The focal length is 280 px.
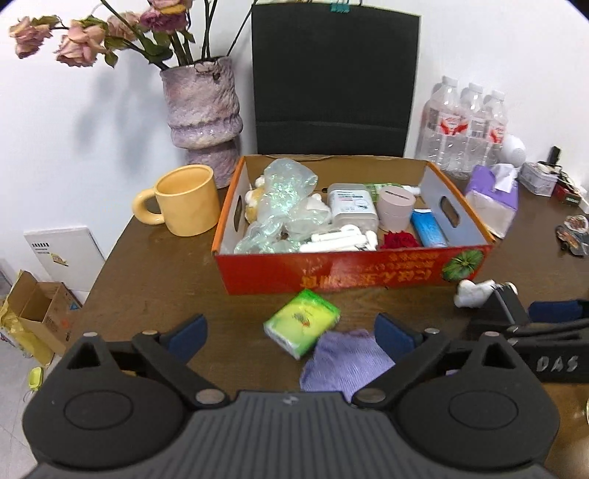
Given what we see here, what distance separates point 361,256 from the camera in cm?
26.6

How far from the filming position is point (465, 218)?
1.075 feet

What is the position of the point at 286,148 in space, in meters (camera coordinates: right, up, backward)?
(-0.008, 0.163, -0.428)

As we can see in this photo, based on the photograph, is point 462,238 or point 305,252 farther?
point 462,238

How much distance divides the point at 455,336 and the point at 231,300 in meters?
0.259

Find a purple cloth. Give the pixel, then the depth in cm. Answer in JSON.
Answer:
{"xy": [345, 363], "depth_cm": 22.4}

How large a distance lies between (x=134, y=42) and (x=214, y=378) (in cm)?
46.6

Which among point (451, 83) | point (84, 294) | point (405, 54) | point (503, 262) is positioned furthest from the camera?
point (84, 294)

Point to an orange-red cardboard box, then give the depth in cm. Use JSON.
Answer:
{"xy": [367, 273], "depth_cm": 28.7}

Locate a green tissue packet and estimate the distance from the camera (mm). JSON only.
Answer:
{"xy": [301, 322], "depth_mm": 263}

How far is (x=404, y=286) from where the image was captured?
30.9 cm

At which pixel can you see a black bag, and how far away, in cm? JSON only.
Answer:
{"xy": [332, 81], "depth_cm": 35.1}

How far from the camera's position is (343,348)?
0.779 ft

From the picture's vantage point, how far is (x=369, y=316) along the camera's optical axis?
0.943 feet

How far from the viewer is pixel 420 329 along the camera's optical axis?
0.270 meters

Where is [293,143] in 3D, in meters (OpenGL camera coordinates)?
(0.002, 0.169, -0.424)

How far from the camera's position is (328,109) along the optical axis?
1.255 feet

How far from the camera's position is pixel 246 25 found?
363 millimetres

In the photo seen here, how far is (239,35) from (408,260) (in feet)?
1.504

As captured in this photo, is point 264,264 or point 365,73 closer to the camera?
point 264,264

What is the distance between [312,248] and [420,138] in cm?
40.4

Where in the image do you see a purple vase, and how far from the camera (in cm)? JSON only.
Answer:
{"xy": [203, 111], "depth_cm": 37.4}

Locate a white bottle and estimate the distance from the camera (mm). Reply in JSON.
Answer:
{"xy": [472, 293], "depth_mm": 270}
